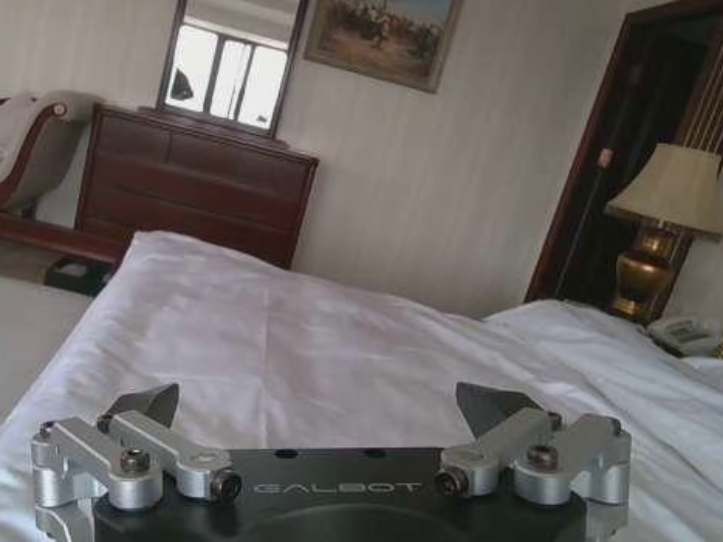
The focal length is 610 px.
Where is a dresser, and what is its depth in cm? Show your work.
Position in the image: (161, 171)
Edges: (85, 166), (306, 204)
Span in the image = sqrt((306 - 85)**2 + (204 - 166)**2) = 224 px
Physical span ~ 114.3 cm
Distance = focal length * physical span / span in the image = 610 * 114.3 / 224 = 311.3 cm
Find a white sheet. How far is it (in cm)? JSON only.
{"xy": [285, 360], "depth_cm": 107.8}
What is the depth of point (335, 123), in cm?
357.9
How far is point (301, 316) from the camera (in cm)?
135.1
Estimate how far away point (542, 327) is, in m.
1.715
